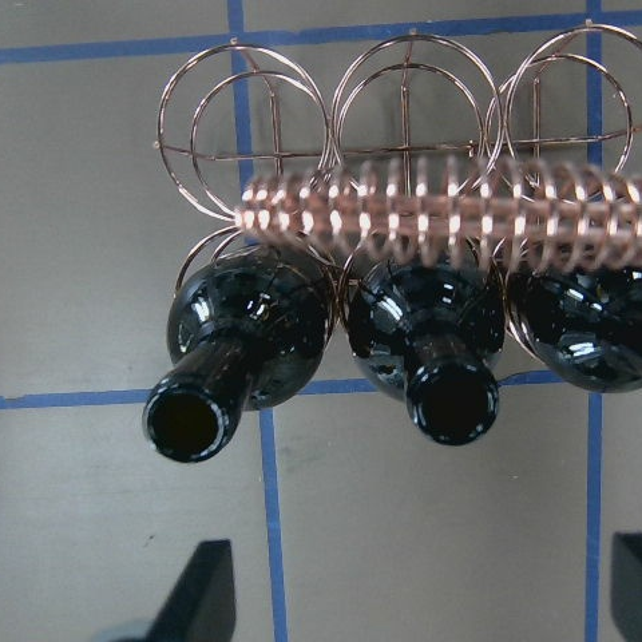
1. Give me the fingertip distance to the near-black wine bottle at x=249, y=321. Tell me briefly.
roughly 12.4 cm
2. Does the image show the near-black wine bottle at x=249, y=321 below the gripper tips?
no
